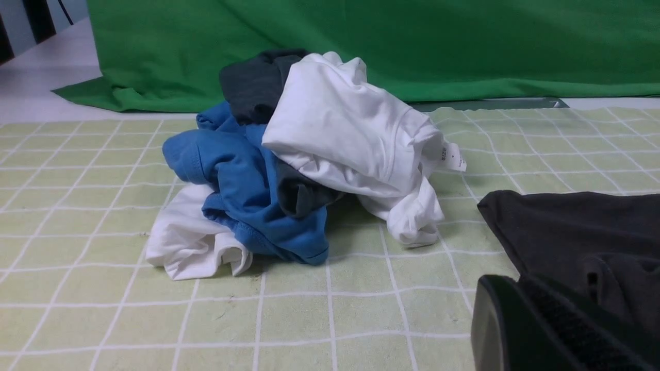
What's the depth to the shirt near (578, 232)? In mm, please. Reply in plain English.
That's 371 mm.

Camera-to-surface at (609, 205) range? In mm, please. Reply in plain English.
That's 402 mm.

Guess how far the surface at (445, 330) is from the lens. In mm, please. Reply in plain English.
Depth: 304 mm.

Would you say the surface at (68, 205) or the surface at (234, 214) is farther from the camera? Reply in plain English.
Farther: the surface at (68, 205)

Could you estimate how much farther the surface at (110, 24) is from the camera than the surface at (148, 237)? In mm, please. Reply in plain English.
Just about 203 mm.

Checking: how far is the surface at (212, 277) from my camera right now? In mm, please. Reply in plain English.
Estimated at 342 mm.

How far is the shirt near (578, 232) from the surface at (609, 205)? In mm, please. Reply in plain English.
Roughly 57 mm.

